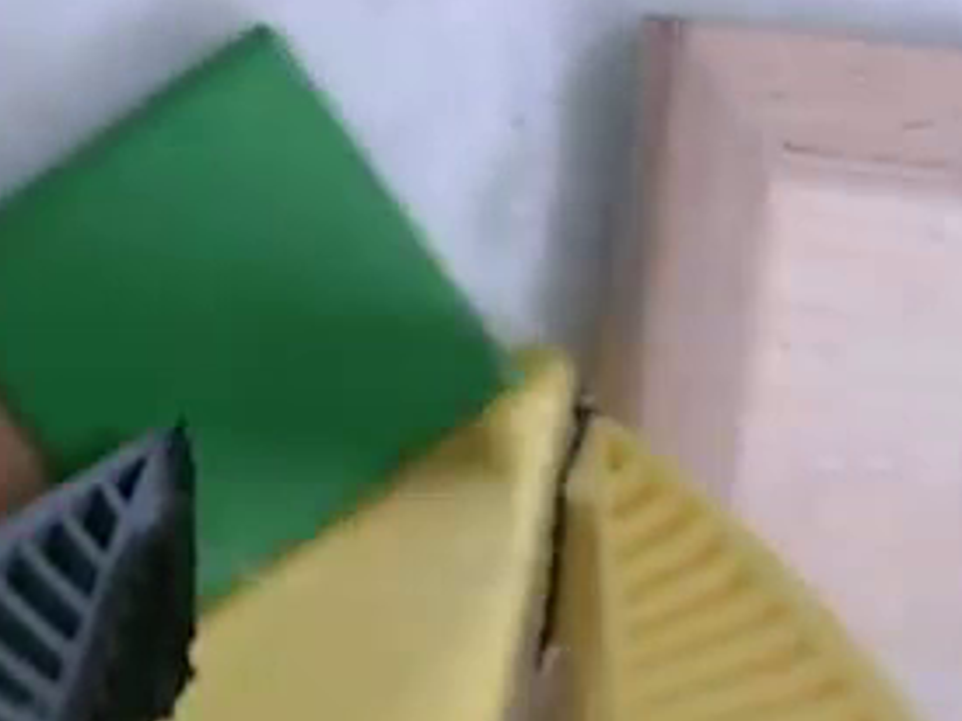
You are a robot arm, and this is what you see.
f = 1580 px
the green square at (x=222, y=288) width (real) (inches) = 1.4
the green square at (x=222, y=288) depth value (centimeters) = 12.4
